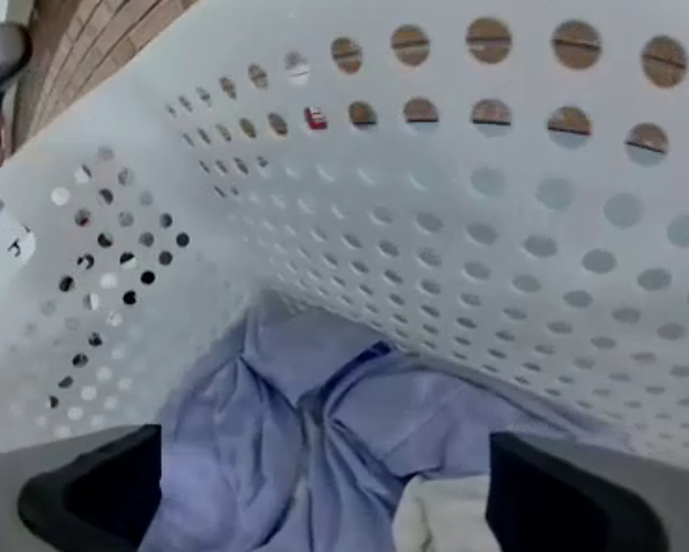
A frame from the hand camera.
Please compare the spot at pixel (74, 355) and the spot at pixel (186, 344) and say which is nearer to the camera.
spot at pixel (74, 355)
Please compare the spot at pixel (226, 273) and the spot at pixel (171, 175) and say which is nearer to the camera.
spot at pixel (171, 175)
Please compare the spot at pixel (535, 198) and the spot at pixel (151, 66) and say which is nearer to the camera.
spot at pixel (535, 198)
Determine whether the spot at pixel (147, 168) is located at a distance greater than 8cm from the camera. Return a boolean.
true
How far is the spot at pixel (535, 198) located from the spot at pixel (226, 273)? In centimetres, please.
17.3
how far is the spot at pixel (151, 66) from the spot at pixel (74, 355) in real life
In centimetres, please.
15.3
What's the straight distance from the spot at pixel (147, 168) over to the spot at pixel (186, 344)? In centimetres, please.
11.5
